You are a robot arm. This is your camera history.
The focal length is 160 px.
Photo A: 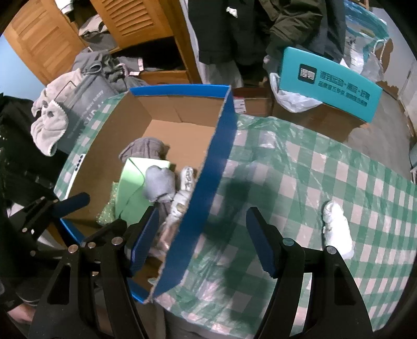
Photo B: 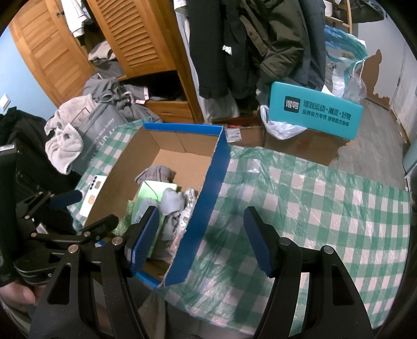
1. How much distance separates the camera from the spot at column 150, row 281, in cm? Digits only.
18.2
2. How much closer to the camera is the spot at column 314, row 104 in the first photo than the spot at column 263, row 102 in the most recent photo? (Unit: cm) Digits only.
21.2
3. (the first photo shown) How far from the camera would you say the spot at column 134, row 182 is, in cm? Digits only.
25.1
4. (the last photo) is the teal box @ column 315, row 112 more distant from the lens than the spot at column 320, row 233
Yes
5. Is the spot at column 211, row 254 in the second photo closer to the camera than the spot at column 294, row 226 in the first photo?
No
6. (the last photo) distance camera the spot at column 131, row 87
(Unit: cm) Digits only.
91.4
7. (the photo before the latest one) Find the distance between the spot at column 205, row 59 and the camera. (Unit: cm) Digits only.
45.4
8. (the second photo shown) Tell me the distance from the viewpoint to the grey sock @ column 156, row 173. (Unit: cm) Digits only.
36.0
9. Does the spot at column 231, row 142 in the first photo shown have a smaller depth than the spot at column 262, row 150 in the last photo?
Yes
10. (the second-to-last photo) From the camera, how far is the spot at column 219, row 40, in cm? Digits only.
38.6
